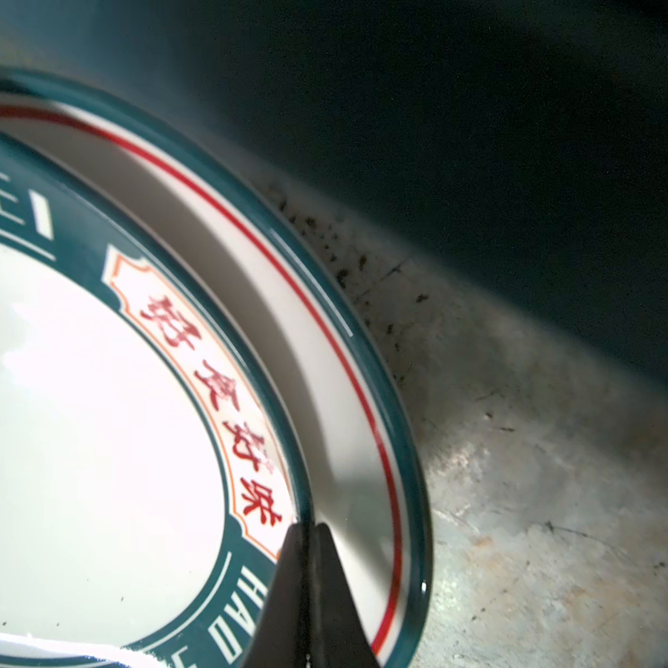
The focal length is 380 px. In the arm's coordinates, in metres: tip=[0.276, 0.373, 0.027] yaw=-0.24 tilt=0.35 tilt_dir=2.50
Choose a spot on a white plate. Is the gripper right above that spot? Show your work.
White plate: pixel (118, 147)
Where the gripper would land: (307, 528)
Error right in the image ≈ -0.038 m
Error up in the image ≈ 0.085 m
Image right, in the arm's axes = (cos(yaw), sin(yaw)) = (cos(-0.24), sin(-0.24)) = (0.971, -0.238)
Image up, in the arm's axes = (-sin(yaw), cos(yaw)) = (0.238, 0.971)
Move = error right × image right + error up × image up = -0.038 × (0.971, -0.238) + 0.085 × (0.238, 0.971) = (-0.017, 0.092) m
Goal = tip + move = (0.276, 0.373) + (-0.017, 0.092) = (0.259, 0.465) m
Distance to move = √((-0.017)² + 0.092²) = 0.094 m
Lined up (within 0.02 m)? 0.094 ≥ 0.02, so no
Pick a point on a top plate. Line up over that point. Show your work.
Top plate: pixel (21, 411)
Where the gripper would land: (307, 528)
Error right in the image ≈ -0.083 m
Error up in the image ≈ 0.023 m
Image right, in the arm's axes = (cos(yaw), sin(yaw)) = (cos(-0.24), sin(-0.24)) = (0.971, -0.238)
Image up, in the arm's axes = (-sin(yaw), cos(yaw)) = (0.238, 0.971)
Move = error right × image right + error up × image up = -0.083 × (0.971, -0.238) + 0.023 × (0.238, 0.971) = (-0.075, 0.042) m
Goal = tip + move = (0.276, 0.373) + (-0.075, 0.042) = (0.201, 0.415) m
Distance to move = √((-0.075)² + 0.042²) = 0.086 m
Lined up before the move (within 0.02 m)? 0.086 ≥ 0.02, so no
